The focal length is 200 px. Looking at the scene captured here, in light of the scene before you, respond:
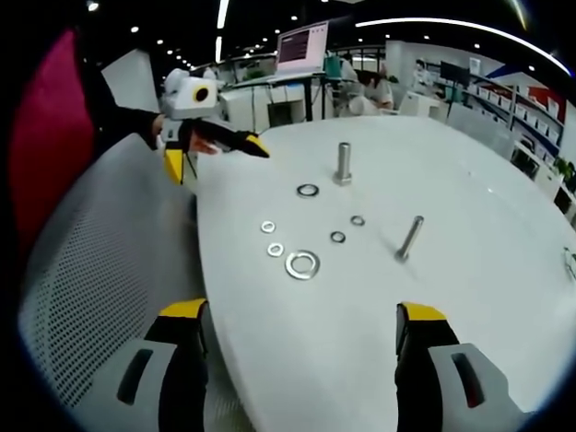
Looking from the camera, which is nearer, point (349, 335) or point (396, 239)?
point (349, 335)

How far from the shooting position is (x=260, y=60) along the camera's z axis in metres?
3.02

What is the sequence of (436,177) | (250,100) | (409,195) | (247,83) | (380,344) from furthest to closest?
(250,100) > (247,83) > (436,177) > (409,195) > (380,344)

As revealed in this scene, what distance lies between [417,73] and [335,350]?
13.850ft

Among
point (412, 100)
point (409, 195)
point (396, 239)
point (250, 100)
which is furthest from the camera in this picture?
point (412, 100)

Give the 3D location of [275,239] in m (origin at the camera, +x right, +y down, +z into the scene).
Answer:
(-0.015, 0.029, 0.233)

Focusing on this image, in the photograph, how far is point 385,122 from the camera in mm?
626

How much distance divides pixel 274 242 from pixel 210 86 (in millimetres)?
230

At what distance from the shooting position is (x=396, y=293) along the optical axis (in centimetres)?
16.3

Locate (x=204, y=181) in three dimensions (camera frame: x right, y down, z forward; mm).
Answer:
(-168, -68, 363)

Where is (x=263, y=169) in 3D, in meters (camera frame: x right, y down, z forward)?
(-0.048, -0.089, 0.370)

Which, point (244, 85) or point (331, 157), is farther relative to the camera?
point (244, 85)

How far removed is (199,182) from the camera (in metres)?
0.36

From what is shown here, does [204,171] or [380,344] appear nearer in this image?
[380,344]

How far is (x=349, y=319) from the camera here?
0.499 ft

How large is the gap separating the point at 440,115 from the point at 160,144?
13.072ft

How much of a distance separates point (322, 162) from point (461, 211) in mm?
283

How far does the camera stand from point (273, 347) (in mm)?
140

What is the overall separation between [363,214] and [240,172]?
24.6 cm

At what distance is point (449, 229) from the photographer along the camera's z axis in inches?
8.36

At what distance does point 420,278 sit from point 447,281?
1.52 inches

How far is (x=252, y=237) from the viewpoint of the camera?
0.787ft

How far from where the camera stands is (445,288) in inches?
5.97
